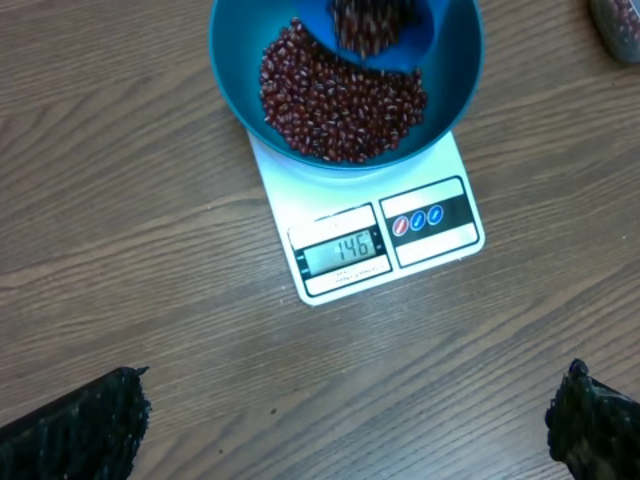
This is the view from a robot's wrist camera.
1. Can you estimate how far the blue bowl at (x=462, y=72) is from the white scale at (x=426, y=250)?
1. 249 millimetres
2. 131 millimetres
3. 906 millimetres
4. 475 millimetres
2.
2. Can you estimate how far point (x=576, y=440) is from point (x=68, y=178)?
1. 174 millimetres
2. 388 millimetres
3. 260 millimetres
2.
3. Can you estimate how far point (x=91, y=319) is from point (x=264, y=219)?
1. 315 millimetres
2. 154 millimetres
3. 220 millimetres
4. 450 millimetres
2.
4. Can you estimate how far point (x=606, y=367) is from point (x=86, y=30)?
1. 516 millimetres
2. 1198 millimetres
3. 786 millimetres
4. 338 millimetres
1.
